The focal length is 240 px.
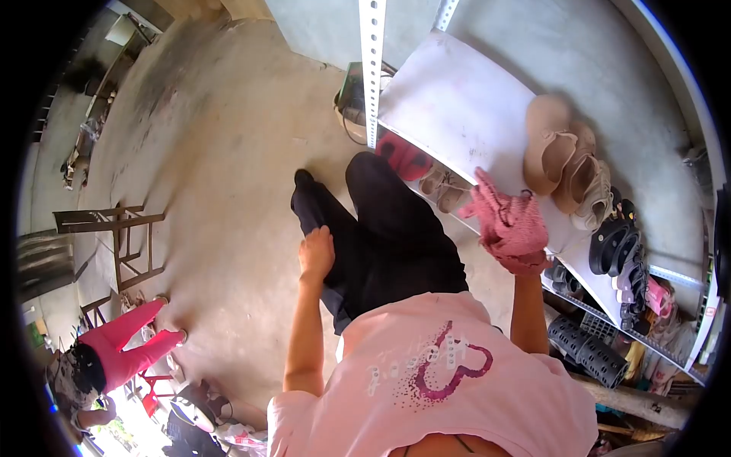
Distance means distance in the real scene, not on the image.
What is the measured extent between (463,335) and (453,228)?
0.913 metres

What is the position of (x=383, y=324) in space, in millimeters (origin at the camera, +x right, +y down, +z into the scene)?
(13, 128, 353)

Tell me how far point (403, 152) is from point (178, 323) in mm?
1844

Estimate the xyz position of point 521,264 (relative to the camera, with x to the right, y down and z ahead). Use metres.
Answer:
(0.231, 0.034, 0.319)

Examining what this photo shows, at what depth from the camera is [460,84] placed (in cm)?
38.3

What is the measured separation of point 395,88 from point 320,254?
1.223 ft

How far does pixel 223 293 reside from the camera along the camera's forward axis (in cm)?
116.8

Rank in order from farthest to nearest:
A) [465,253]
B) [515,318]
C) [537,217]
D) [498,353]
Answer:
[465,253]
[515,318]
[537,217]
[498,353]

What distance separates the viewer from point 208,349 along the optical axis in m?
1.209

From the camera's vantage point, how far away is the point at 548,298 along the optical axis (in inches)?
42.94

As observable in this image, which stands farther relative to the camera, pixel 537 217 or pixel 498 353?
pixel 537 217

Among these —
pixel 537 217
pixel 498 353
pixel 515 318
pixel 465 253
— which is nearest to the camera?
pixel 498 353

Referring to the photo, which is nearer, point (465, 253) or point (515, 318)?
point (515, 318)

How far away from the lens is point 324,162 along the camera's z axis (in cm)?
105.9

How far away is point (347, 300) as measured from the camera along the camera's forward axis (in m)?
0.519

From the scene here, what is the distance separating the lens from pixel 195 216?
108.9 centimetres

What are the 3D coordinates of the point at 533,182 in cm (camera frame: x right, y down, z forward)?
(31.2, -11.9, 37.5)

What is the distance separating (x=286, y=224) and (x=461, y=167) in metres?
0.944

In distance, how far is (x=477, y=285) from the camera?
3.897 feet

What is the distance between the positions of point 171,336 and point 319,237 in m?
1.750

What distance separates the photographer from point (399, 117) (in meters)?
0.397

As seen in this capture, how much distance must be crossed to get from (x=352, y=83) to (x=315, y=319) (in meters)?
0.878
